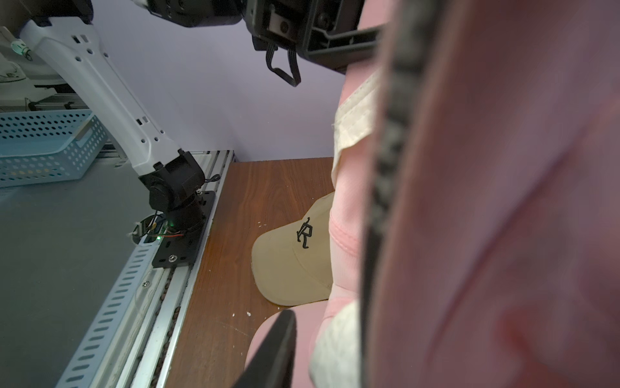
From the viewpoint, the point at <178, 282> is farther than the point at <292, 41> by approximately 0.25 m.
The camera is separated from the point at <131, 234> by 0.47 m.
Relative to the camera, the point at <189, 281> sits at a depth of 0.39 m.
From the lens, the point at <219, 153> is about 0.70 m away.
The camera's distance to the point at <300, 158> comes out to 0.73 m.
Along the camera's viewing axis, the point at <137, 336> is 0.33 m out.
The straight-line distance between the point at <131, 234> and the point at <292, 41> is 0.54 m.
